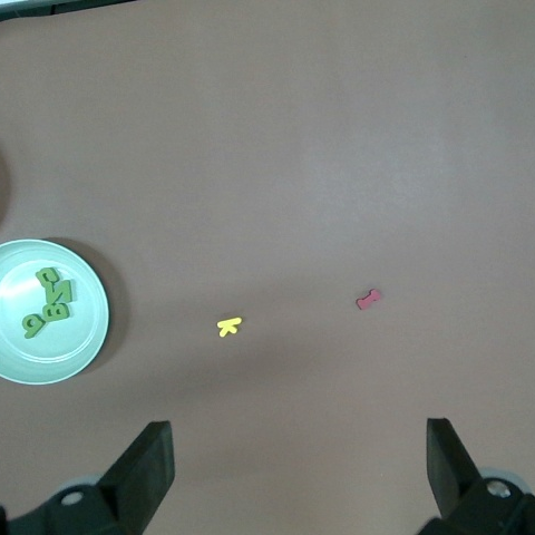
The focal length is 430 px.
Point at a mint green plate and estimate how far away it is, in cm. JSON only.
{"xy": [8, 292], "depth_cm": 58.9}
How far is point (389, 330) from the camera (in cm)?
62.0
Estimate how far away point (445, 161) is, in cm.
60.1
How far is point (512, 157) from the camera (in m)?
0.604
